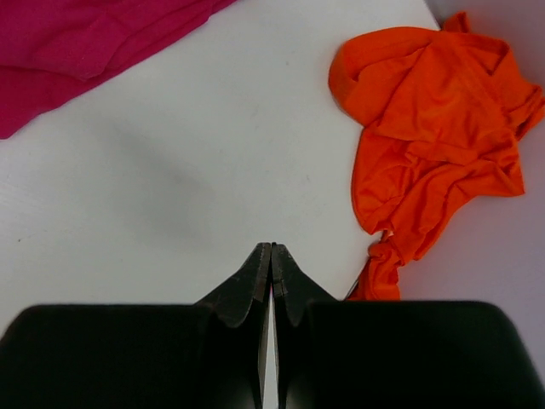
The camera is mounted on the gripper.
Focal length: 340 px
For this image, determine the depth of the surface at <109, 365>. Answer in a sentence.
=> Its depth is about 3.0cm.
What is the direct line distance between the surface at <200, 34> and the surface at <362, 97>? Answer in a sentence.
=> It comes to 18.1cm.
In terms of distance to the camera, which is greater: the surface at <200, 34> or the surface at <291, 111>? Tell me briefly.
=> the surface at <291, 111>
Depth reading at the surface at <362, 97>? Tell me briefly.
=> 35.9cm or so.
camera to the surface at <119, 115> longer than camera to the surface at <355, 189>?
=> No.
